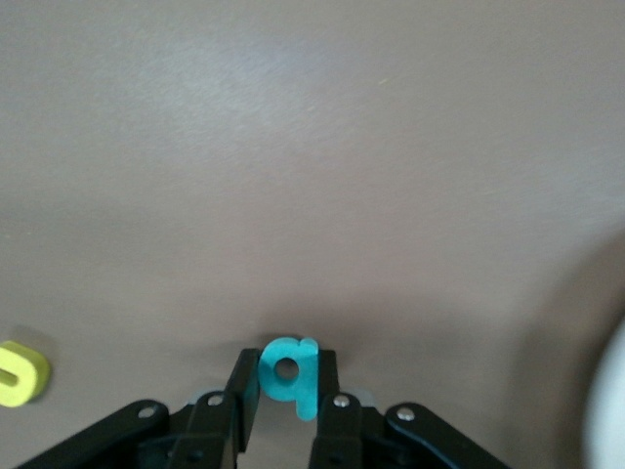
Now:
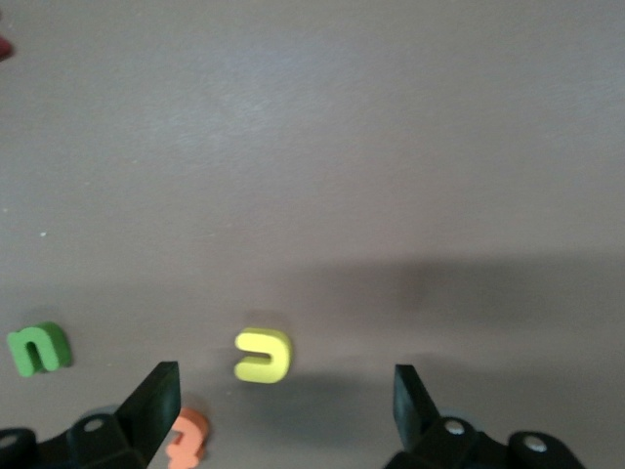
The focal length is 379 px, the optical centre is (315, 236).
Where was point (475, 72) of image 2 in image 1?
[306, 181]
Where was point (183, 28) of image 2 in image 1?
[52, 26]
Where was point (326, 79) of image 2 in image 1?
[172, 133]
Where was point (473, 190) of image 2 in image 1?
[269, 287]
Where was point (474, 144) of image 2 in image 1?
[284, 245]
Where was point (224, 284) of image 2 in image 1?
[3, 290]
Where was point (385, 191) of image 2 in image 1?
[190, 257]
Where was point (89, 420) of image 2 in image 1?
on the gripper
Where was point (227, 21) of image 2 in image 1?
[99, 38]
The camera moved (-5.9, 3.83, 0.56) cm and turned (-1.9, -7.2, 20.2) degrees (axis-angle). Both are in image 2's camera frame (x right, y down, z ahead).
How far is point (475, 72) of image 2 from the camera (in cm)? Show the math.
Match in image 1: (306, 181)
Lens distortion: small
Without the rotation = (306, 181) rotated by (1.9, 7.2, -20.2) degrees = (332, 166)
Shift in x = 332 − 475 = -143 px
Pixels from centre = 332 − 315 = 17 px
Depth = (focal length × move right − pixels from centre × move ahead) / shift = (379 × (-5.9) − 17 × 0.56) / (-143) = (-2236.1 − 9.52) / (-143) = -2245.62 / (-143) = 15.7 cm
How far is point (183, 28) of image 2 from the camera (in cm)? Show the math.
Match in image 1: (52, 26)
Lens distortion: small
Without the rotation = (52, 26) rotated by (1.9, 7.2, -20.2) degrees = (61, 117)
Shift in x = 61 − 183 = -122 px
Pixels from centre = 61 − 315 = -254 px
Depth = (focal length × move right − pixels from centre × move ahead) / shift = (379 × (-5.9) − (-254) × 0.56) / (-122) = (-2236.1 − (-142.24)) / (-122) = -2093.86 / (-122) = 17.2 cm
